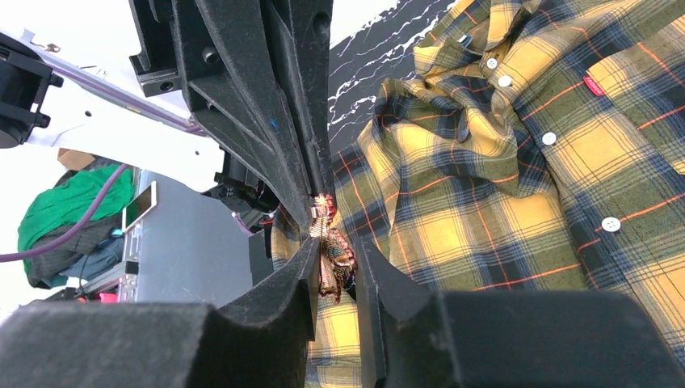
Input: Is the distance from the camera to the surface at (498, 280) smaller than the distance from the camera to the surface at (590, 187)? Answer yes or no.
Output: no
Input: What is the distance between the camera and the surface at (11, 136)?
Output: 31.4cm from the camera.
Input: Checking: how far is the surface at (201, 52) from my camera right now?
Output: Somewhere near 13.7cm.
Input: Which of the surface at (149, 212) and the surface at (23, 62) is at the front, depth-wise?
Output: The surface at (23, 62) is nearer.
